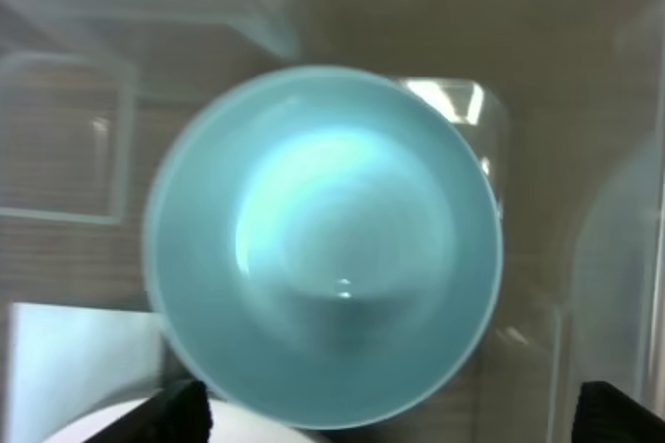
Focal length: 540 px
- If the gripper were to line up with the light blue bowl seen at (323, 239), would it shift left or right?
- Easy: left.
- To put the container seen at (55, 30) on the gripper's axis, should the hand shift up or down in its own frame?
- The gripper should go up.
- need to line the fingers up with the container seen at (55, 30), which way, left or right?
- That's left.
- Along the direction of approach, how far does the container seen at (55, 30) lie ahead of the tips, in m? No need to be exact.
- 0.19 m forward.
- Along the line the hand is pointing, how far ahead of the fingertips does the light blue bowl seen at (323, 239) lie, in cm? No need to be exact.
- Approximately 12 cm.
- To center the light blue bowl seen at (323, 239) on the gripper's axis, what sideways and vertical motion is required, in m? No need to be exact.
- Shift 0.02 m left and 0.03 m down.
